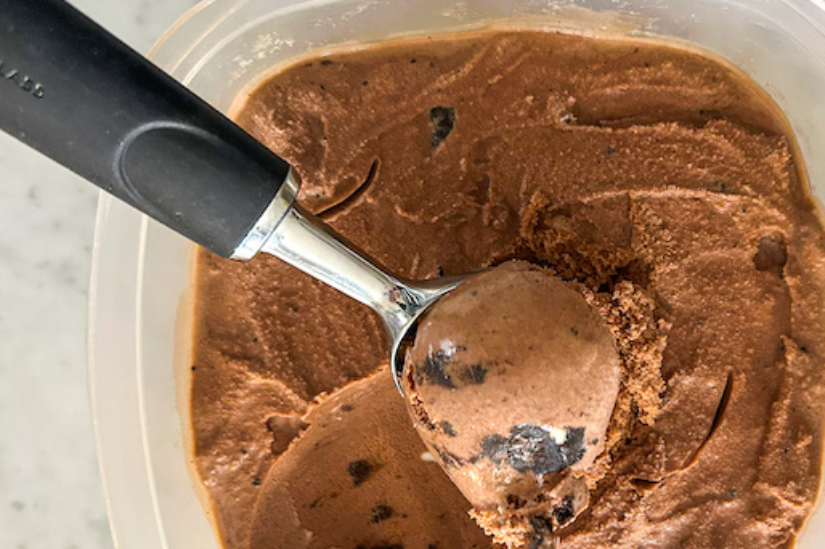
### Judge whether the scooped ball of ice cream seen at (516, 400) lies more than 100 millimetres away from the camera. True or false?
True.

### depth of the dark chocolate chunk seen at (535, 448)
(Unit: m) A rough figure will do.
0.20 metres.

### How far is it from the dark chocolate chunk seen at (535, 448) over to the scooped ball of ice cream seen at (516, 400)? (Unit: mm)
11 millimetres.

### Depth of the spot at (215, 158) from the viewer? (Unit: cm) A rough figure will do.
18 centimetres.

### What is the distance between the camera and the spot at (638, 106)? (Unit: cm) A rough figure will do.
24 centimetres.

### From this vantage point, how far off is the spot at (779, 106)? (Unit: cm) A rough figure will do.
24 centimetres.

